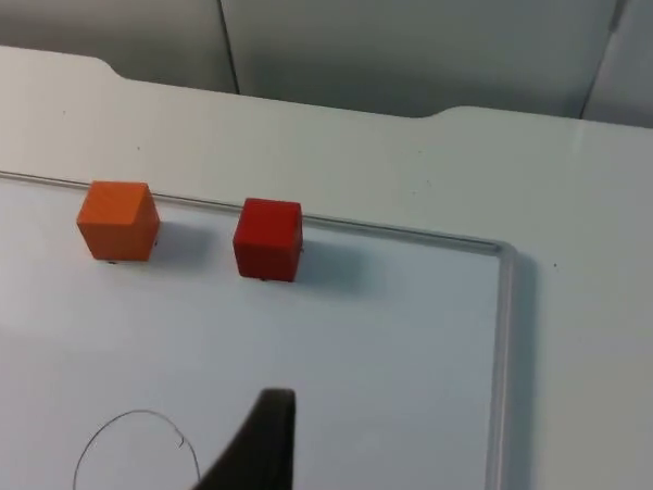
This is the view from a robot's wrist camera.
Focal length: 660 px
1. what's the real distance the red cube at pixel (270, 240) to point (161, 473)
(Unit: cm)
19.3 cm
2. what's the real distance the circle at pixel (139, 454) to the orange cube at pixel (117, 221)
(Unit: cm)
19.1 cm
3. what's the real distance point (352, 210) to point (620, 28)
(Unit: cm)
30.7 cm
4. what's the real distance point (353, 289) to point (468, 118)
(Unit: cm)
25.0 cm
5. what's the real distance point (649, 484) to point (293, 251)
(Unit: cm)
31.2 cm
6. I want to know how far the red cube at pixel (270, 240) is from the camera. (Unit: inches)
21.1 in
